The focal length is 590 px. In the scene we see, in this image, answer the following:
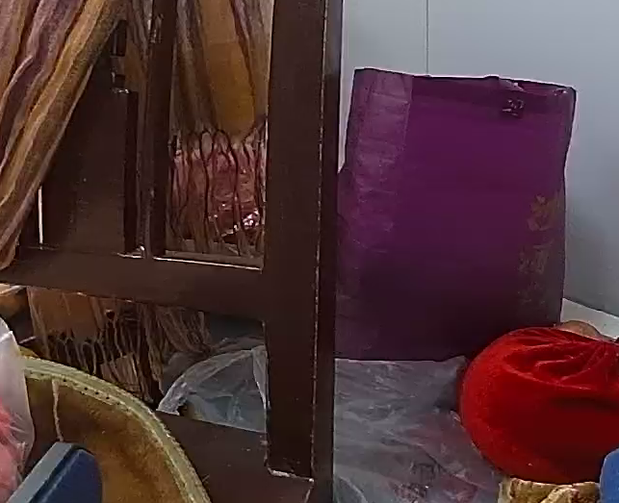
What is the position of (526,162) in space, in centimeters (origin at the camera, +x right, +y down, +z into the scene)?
(18.6, -7.9, 48.4)

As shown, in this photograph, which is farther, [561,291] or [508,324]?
[561,291]

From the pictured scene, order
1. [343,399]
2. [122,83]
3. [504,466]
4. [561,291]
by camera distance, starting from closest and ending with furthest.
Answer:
[122,83] < [504,466] < [343,399] < [561,291]

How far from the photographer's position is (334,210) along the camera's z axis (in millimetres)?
366

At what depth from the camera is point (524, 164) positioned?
485 millimetres

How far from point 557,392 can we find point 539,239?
157 millimetres

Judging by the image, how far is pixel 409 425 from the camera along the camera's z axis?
48.6 cm

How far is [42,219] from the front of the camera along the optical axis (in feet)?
1.331

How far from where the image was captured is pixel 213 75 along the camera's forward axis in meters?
0.433

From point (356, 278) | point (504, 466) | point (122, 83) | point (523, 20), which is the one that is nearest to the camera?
point (122, 83)

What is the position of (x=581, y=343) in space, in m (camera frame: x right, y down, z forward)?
(0.240, 0.081, 0.479)

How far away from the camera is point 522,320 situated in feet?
1.848

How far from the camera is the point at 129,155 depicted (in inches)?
15.23

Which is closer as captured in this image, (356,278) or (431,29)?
(356,278)

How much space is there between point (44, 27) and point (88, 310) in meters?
0.281

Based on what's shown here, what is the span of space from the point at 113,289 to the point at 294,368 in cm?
14.3

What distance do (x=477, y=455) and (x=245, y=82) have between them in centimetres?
35.6

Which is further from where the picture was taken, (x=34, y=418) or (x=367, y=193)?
(x=367, y=193)

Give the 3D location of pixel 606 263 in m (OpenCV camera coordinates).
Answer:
(0.396, 0.013, 0.722)

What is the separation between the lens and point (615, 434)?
0.418 meters

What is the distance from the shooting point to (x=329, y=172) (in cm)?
35.1

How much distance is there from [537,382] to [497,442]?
6.1 cm

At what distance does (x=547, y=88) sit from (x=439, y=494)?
14.54 inches
